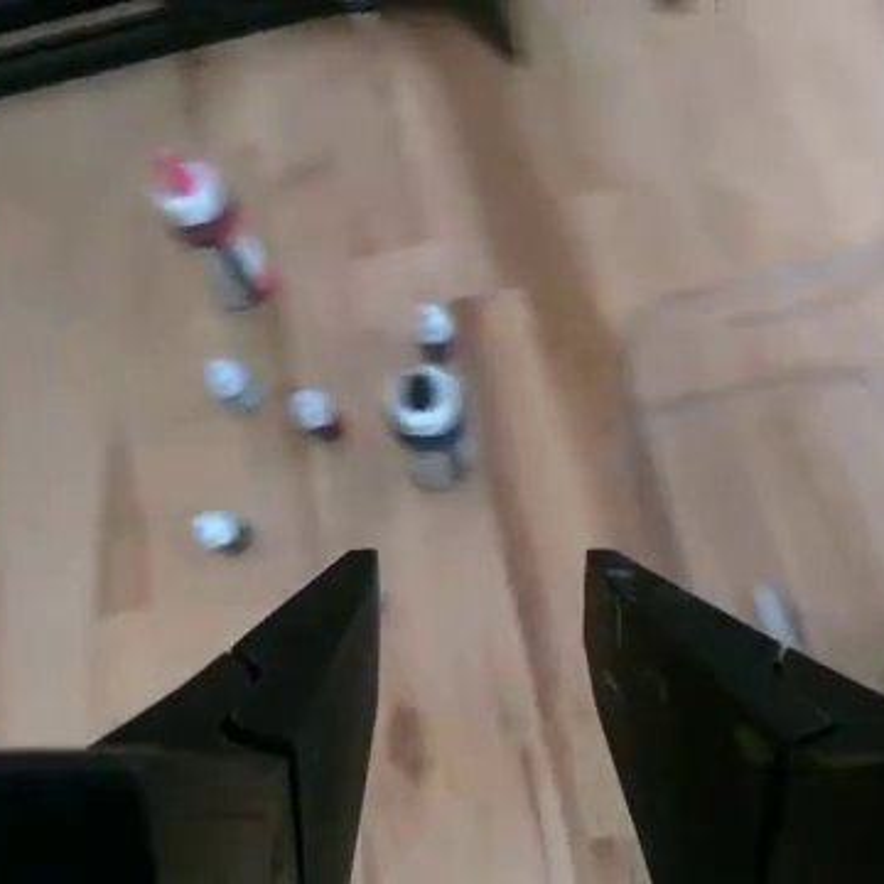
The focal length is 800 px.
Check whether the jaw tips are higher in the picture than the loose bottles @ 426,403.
No.
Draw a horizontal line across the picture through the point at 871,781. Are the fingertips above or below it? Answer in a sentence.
In the picture, the fingertips are above the point at 871,781.
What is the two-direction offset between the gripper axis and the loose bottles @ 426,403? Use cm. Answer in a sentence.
The gripper should go 0.6 cm to the left and 4.6 cm down.
